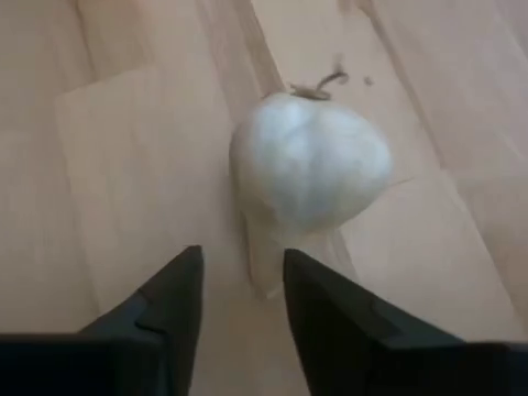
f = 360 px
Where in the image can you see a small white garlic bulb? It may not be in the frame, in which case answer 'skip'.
<310, 162>

